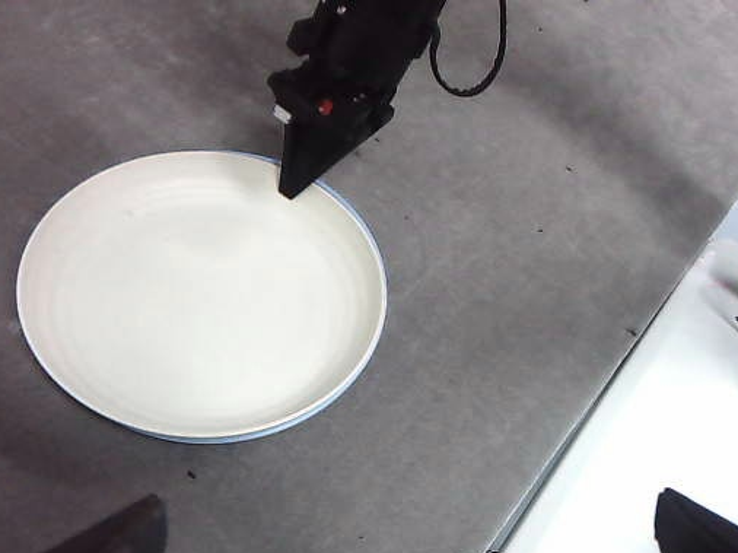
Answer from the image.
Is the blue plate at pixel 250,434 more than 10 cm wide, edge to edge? yes
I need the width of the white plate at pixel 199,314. It measures about 21.3 cm.
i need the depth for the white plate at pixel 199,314 About 40.6 cm.
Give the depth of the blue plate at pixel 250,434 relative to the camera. About 36.9 cm from the camera.
